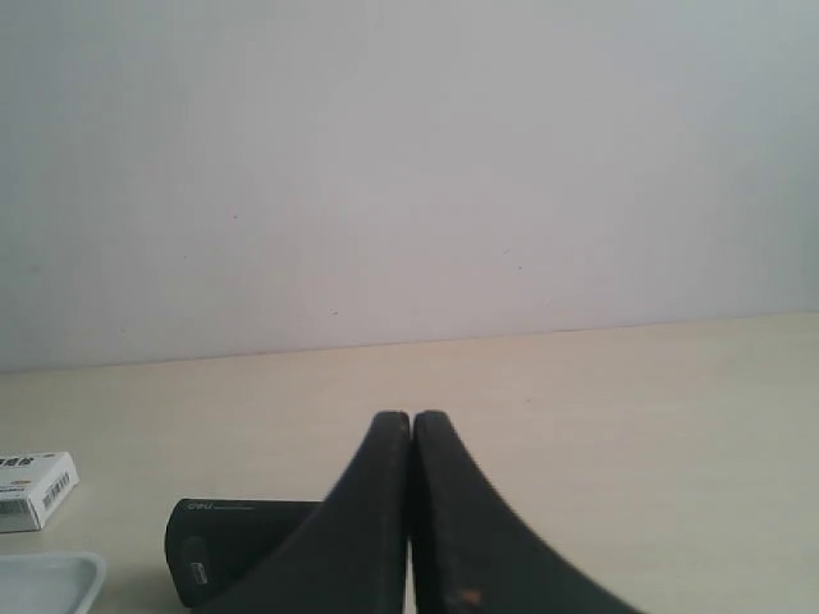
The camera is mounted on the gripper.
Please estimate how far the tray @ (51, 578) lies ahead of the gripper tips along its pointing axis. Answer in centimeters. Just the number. 21.9
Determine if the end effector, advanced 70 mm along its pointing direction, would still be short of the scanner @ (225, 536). Yes.
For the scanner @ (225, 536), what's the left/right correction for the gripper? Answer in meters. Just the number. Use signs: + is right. -0.095
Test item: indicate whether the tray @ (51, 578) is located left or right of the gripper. left
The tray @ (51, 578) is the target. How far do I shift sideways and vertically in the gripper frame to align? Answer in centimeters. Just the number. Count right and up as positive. [-22.7, -25.2]
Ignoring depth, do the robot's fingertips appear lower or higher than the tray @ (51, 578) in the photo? Higher.
